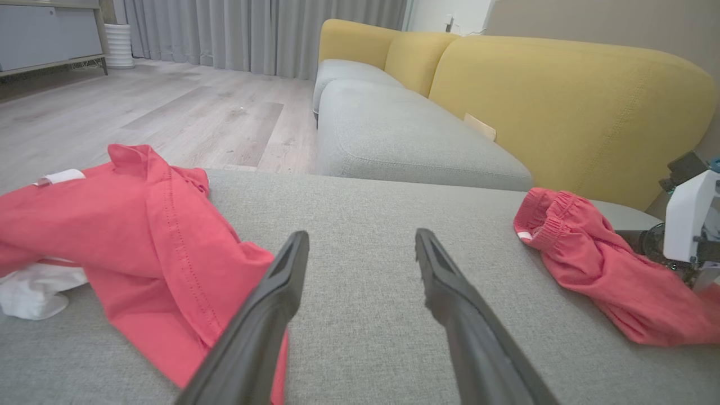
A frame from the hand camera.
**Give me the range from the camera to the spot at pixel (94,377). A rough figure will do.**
15 cm

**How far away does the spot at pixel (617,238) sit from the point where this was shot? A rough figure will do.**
27 cm

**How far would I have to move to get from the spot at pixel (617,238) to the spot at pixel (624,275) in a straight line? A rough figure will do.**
5 cm

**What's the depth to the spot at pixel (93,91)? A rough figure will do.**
176 cm

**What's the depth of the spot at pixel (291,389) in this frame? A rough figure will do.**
17 cm

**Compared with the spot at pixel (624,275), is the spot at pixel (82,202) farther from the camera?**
no

